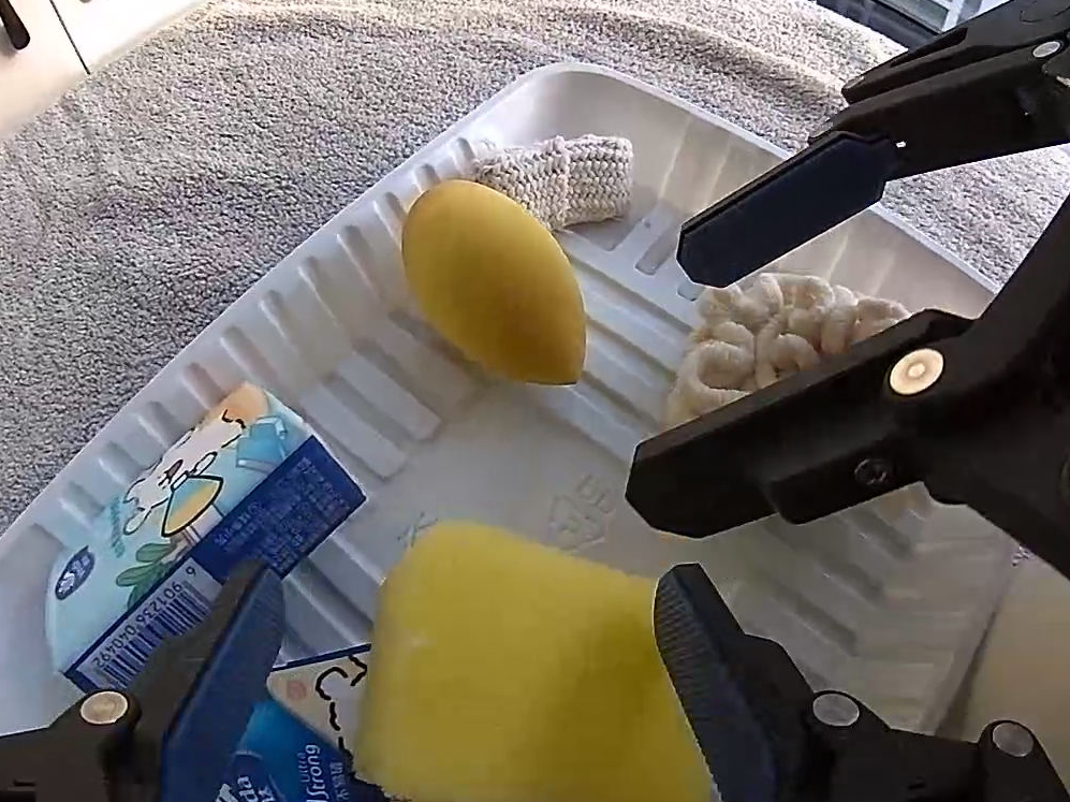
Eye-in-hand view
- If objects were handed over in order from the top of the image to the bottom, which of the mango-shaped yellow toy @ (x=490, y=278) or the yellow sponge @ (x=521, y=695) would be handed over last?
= the yellow sponge
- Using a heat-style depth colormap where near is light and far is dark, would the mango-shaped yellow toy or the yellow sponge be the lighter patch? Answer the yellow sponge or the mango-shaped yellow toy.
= the yellow sponge
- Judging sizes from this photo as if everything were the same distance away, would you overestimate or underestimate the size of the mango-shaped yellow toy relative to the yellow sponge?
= underestimate
